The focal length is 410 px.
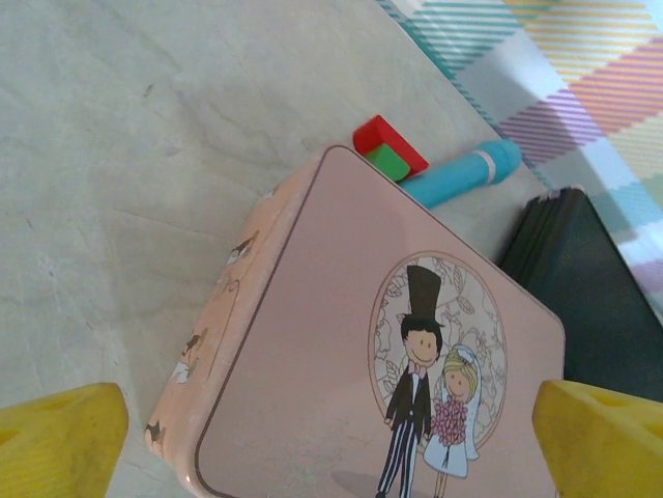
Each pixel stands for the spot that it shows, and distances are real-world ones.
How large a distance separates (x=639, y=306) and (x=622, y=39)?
0.933 feet

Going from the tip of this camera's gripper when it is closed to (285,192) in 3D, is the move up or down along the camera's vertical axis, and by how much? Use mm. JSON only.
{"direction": "up", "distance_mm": 66}

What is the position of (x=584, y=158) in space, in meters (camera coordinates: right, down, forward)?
(0.332, -0.118, 0.516)

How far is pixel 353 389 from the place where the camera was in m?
0.192

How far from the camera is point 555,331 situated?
305 mm

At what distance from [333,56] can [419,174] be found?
0.426ft

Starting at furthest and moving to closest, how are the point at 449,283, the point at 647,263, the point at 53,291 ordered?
the point at 647,263 > the point at 449,283 > the point at 53,291

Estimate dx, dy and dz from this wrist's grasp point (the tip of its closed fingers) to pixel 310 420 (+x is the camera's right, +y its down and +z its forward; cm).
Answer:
(-0.7, 3.9, 8.3)

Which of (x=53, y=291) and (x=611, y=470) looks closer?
(x=611, y=470)

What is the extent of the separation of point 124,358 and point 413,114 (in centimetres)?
33.5

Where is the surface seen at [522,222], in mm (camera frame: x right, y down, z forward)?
(216, -30, 444)

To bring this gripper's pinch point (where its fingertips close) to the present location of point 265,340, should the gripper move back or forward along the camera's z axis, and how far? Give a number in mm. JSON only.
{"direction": "forward", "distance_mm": 79}

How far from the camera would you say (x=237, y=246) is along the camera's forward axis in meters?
0.260

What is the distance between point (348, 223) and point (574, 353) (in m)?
0.271

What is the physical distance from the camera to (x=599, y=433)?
0.241 feet

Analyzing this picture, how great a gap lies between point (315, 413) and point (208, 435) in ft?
0.156

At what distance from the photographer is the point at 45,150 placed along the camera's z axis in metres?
0.216

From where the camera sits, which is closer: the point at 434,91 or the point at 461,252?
the point at 461,252

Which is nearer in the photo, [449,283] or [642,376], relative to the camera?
[449,283]

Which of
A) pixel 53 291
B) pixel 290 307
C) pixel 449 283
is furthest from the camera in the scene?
pixel 449 283

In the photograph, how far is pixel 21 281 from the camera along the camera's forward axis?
19.8cm

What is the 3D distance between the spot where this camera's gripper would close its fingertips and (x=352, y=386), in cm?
10.4

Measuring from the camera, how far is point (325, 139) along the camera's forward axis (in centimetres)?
33.2

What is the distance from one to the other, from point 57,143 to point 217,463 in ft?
0.614

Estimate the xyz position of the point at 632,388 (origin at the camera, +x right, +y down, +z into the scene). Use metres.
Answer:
(0.305, 0.137, 0.400)

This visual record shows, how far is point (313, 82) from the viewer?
339 millimetres

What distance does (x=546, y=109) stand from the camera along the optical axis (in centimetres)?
47.9
